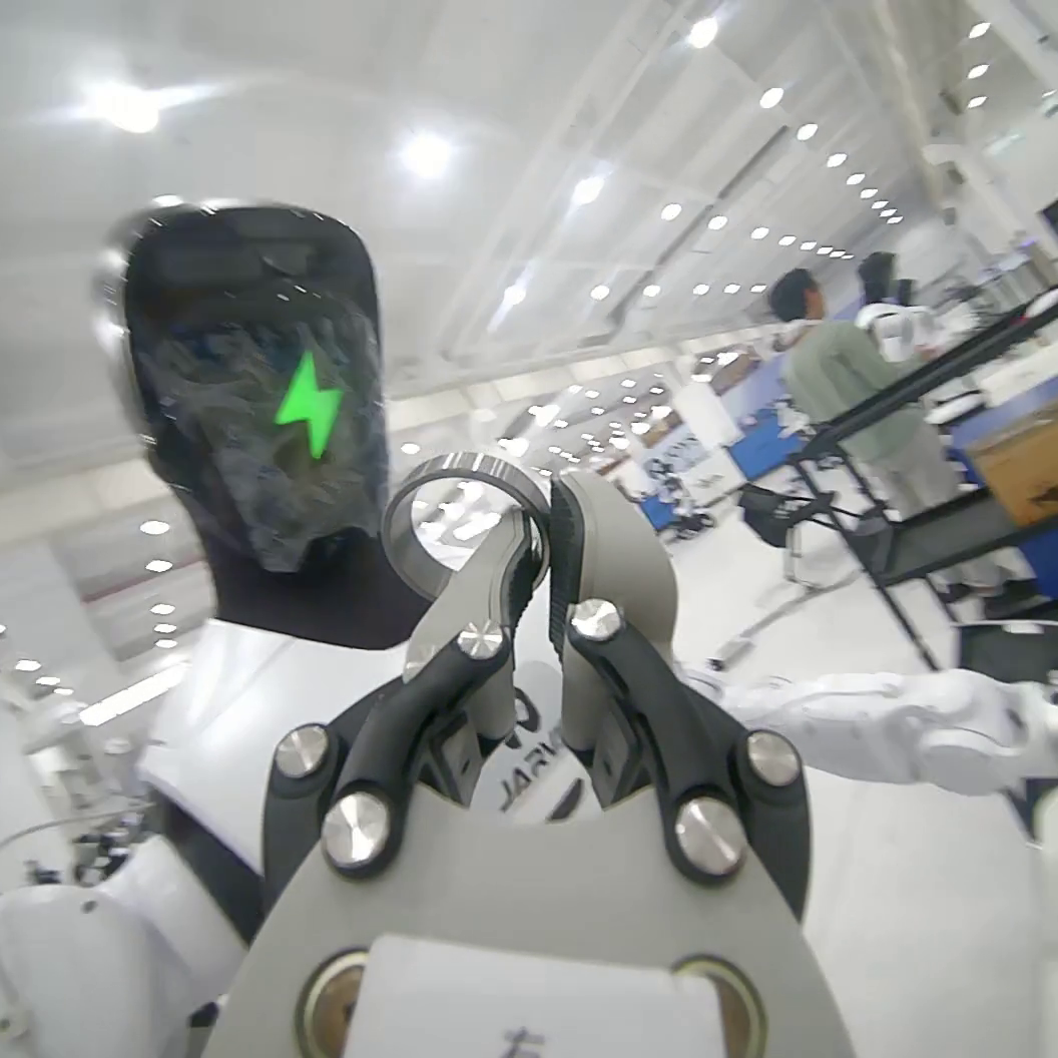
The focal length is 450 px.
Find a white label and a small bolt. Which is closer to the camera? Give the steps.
White label: at (439, 1001), depth ~ 4.3 cm
Small bolt: at (301, 750), depth ~ 6.7 cm
Comparison: 4.3 < 6.7
Closer to the camera: white label
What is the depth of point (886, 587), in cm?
94.9
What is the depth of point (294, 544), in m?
0.31
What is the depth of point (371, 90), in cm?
241.9
